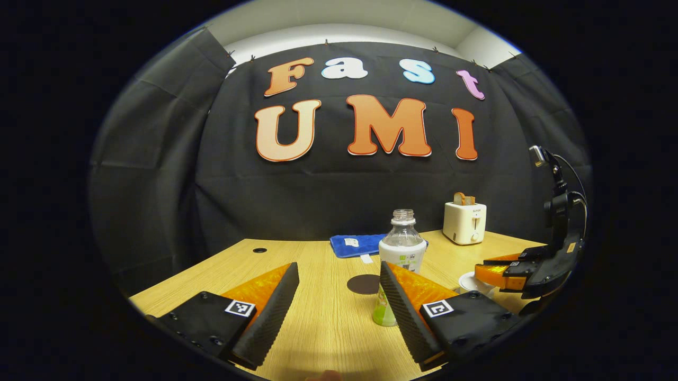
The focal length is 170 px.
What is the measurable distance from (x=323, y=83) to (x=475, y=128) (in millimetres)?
917

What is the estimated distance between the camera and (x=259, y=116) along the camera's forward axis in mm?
688

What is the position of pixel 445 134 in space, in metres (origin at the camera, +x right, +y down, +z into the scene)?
(0.544, -0.350, 0.690)

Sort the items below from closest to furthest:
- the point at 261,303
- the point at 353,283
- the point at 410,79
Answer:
the point at 261,303
the point at 353,283
the point at 410,79

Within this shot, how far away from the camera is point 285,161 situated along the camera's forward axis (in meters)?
0.70

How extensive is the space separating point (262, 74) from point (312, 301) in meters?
1.21

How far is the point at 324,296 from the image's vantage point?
31.0 centimetres

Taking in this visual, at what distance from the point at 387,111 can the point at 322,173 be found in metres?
0.46

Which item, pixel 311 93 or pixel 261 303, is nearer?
pixel 261 303

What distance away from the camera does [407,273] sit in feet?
0.39

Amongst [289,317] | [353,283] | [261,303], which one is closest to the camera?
[261,303]

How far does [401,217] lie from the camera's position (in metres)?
0.19

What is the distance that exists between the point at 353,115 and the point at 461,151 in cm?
59.5

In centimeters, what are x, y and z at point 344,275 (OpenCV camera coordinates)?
(1.5, 25.0, 41.0)

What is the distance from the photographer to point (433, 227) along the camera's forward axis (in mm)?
733

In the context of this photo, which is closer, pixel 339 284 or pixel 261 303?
pixel 261 303

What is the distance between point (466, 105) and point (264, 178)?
1270mm

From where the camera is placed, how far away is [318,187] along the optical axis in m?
0.71

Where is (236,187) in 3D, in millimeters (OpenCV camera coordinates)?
(-480, -39, 693)

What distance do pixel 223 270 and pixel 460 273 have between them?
0.68 m

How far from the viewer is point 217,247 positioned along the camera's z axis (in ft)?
2.15

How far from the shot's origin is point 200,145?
26.02 inches

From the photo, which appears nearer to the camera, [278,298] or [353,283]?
[278,298]
